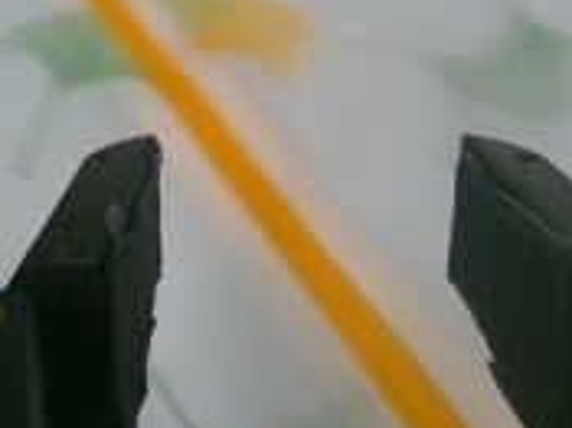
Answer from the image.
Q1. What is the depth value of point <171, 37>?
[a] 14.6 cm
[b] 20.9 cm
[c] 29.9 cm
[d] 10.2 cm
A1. [b] 20.9 cm

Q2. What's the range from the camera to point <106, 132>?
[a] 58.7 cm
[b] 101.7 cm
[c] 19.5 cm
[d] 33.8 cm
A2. [c] 19.5 cm

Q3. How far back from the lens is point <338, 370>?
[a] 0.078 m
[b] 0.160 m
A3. [b] 0.160 m

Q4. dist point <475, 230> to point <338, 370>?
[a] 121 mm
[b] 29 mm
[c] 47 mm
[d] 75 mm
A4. [d] 75 mm

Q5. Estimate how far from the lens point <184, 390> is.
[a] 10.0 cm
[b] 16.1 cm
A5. [b] 16.1 cm

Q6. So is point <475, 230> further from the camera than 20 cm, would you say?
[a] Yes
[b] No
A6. [b] No

